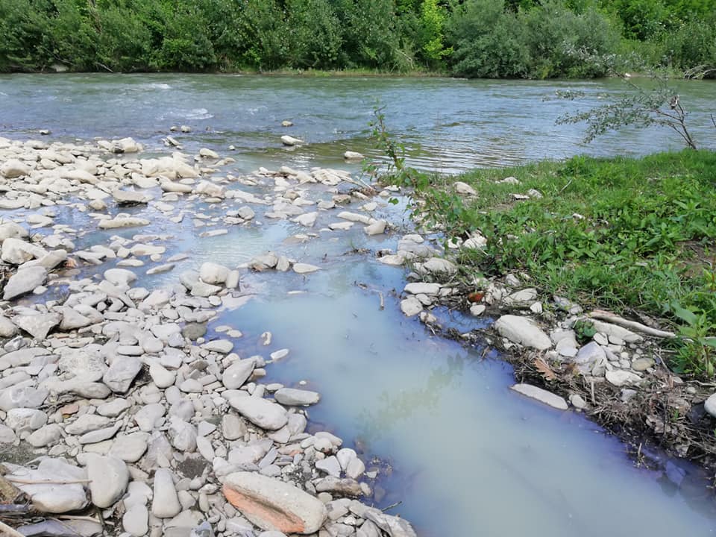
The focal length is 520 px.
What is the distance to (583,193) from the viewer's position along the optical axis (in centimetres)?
609

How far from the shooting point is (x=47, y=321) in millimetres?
3537

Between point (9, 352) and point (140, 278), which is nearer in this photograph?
point (9, 352)

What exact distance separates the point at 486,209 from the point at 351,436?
3667 mm

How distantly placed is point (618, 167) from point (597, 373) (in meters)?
4.54

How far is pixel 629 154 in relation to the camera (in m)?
9.06

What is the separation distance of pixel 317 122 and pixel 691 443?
11.3m

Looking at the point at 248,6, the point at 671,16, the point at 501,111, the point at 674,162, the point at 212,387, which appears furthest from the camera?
the point at 671,16

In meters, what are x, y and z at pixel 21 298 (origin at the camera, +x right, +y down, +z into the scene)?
(-2.59, 0.23, 4.02)

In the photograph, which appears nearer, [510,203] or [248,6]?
[510,203]

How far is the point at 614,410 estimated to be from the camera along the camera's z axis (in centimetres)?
293

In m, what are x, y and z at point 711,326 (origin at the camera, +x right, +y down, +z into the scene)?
(2.23, 0.37, 3.30)

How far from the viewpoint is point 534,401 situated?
3.11m

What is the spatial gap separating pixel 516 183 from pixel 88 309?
16.8 ft

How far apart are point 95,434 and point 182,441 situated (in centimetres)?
45

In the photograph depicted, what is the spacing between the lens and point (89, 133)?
11094mm

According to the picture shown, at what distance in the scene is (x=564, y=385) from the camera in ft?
10.4

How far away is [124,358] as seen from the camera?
316 centimetres

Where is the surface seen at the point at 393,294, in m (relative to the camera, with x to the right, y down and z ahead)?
(0.29, 0.22, 4.27)

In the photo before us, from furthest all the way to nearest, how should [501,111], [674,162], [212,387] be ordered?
[501,111] → [674,162] → [212,387]

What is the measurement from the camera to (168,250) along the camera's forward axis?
5012 mm

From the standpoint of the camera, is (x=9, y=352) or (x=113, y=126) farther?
(x=113, y=126)

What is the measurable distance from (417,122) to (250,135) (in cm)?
419
